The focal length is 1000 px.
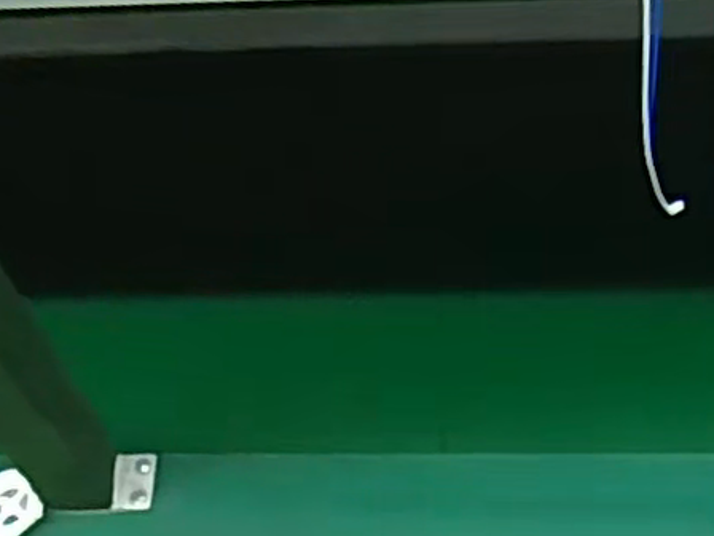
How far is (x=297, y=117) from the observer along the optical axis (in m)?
0.841

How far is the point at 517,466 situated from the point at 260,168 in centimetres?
34.3

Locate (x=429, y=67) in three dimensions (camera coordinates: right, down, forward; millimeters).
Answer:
(62, -169, 878)

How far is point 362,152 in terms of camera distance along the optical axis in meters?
0.881

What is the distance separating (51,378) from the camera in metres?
0.581

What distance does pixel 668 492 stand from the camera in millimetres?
621

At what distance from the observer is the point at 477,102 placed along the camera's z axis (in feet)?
2.956

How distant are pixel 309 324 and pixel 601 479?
33.1 centimetres

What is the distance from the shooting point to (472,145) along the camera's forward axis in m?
0.911

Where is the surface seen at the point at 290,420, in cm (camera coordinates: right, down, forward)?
(-5.9, 13.7, 87.7)

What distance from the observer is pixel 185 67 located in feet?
2.572

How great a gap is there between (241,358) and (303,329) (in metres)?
0.063

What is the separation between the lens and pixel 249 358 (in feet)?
2.813

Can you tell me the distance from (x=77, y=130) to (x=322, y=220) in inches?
9.12

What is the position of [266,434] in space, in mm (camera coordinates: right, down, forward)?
(-80, 148, 870)

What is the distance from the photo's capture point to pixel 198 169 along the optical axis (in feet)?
2.655
